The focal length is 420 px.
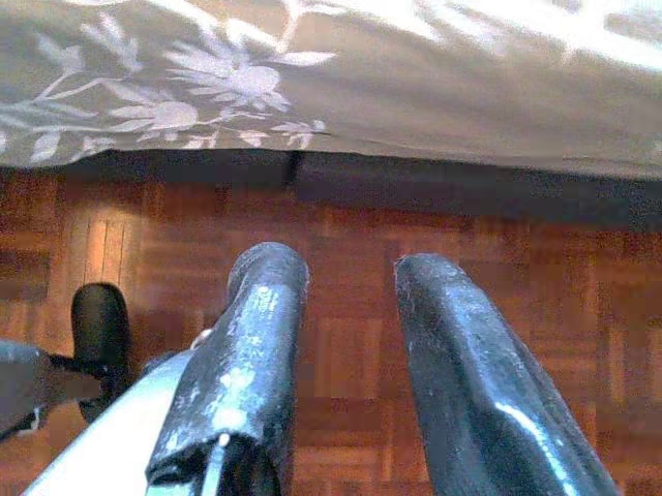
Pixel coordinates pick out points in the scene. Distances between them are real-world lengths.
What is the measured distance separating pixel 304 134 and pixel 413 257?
33.1cm

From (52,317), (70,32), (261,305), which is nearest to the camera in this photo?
(261,305)

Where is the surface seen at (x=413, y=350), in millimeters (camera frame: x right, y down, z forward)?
(19, 23, 89)

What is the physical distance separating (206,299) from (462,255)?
441 mm

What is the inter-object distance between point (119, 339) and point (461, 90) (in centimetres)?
56.7

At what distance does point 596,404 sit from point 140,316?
808mm

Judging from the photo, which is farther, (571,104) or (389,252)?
(389,252)

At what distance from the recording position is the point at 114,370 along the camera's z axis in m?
0.584

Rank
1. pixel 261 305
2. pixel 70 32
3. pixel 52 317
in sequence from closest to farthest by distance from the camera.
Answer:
1. pixel 261 305
2. pixel 70 32
3. pixel 52 317

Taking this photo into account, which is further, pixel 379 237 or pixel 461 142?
pixel 379 237

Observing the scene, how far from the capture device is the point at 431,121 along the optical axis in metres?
0.367

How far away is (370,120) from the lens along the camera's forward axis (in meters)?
0.371

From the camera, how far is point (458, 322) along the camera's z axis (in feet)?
0.215

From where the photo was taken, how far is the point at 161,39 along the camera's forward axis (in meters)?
0.284

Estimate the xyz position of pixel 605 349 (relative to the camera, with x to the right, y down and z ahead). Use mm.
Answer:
(511, 192, 750)

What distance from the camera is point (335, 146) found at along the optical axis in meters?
0.428

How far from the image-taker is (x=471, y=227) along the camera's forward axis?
0.727 meters

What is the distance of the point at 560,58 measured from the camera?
0.309 m

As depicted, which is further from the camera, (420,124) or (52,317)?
(52,317)

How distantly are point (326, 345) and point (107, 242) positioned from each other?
38.7 cm

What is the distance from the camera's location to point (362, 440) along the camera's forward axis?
0.692 m

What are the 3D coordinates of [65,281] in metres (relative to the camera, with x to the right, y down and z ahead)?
(-0.405, 0.056, 0.640)

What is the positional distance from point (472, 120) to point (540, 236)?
1.535 ft
